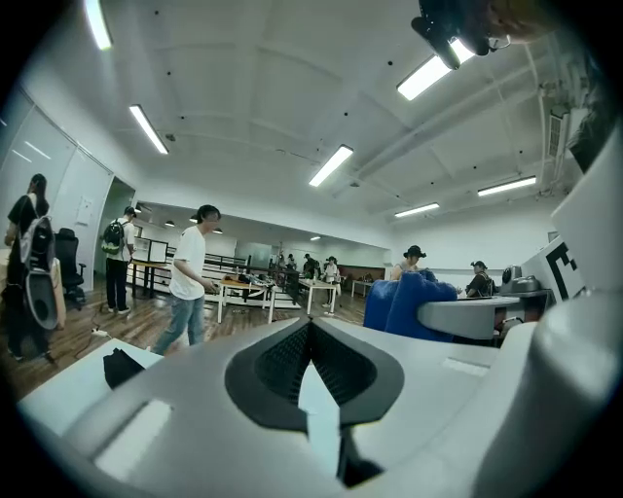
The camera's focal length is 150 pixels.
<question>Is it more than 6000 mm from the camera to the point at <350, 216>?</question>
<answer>no</answer>
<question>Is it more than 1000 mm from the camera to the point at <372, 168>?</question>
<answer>yes</answer>
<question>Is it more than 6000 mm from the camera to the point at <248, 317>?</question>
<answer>no</answer>
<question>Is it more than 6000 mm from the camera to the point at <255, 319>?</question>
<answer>no</answer>
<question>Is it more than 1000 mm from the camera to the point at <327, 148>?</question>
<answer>yes</answer>
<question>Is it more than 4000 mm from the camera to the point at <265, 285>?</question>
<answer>no</answer>
